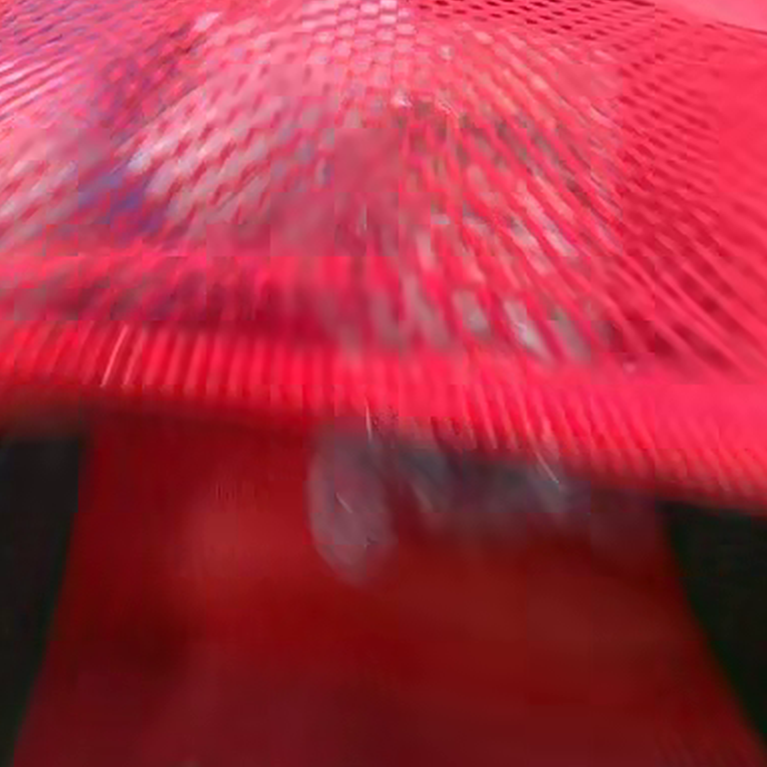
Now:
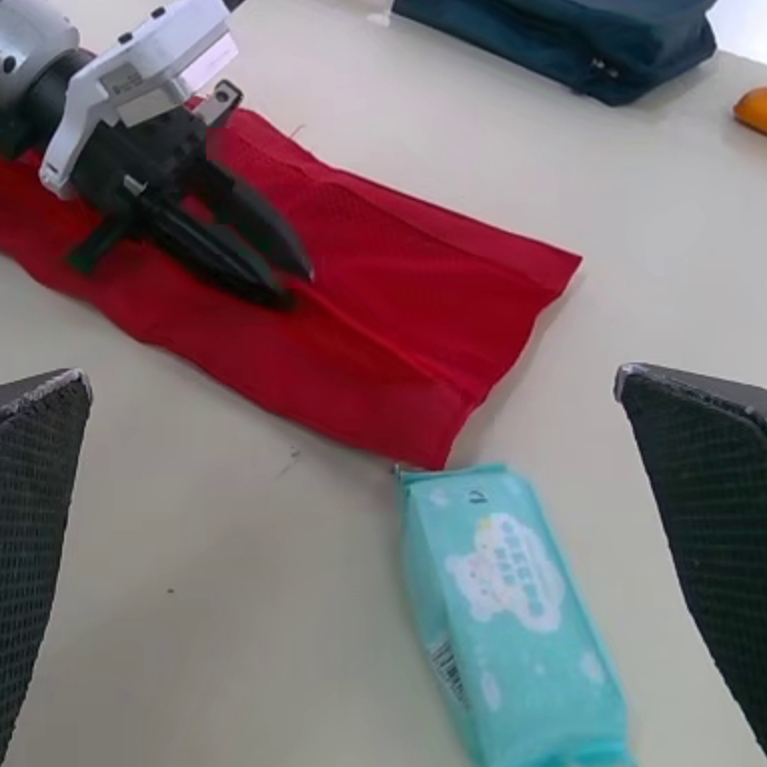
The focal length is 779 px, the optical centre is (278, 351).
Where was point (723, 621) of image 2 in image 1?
on the gripper
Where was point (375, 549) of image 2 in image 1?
out of view
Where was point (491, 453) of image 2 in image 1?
out of view
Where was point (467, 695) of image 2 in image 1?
out of view
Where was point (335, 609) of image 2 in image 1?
out of view
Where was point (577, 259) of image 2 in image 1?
out of view
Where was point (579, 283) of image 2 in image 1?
out of view
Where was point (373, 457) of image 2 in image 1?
out of view
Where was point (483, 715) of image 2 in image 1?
out of view
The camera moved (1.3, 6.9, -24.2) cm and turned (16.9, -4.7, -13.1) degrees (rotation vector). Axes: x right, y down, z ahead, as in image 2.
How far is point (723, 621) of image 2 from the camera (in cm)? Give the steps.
Match in image 1: it moves with the camera, so can't triangulate
Depth ≈ 8.0 cm
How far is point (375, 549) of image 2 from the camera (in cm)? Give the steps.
Match in image 1: out of view, so can't triangulate
Depth ≈ 25.4 cm
